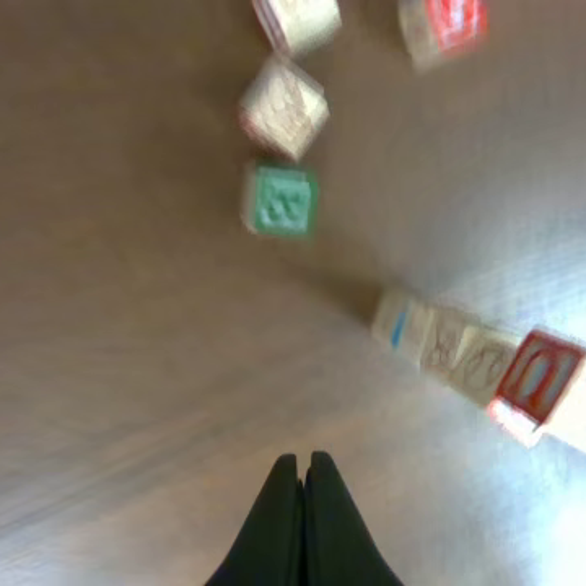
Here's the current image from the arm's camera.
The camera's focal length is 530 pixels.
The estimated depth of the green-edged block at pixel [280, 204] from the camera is 24.8 cm.
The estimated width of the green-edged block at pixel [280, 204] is 3.3 cm.
